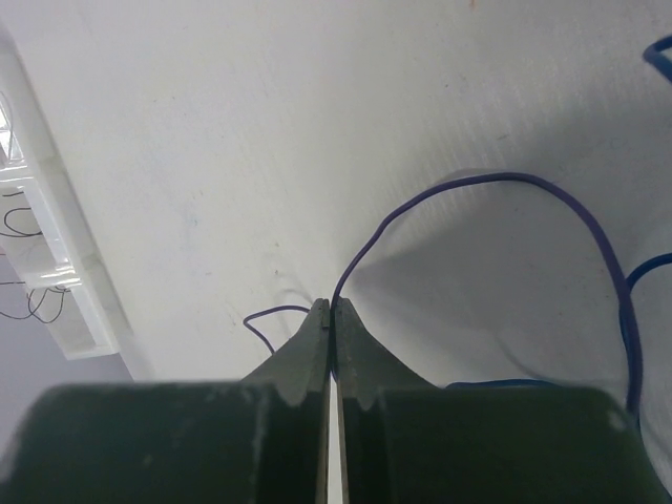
Point column 337, row 275 vs the tray at column 59, row 278, which is nearer the lens? -> Point column 337, row 275.
Point column 53, row 361 vs point column 410, row 107, which is nearer the lens? -> Point column 410, row 107.
Point column 167, row 352 vs point column 63, row 100, which is nearer the lens? -> Point column 63, row 100.
Point column 259, row 290 vs point column 387, row 121, which is nearer the lens? -> Point column 387, row 121.
Length of the straight line joining point column 387, row 121 and the tray at column 59, row 278? (in centimeters) Round it. -> 49 cm.
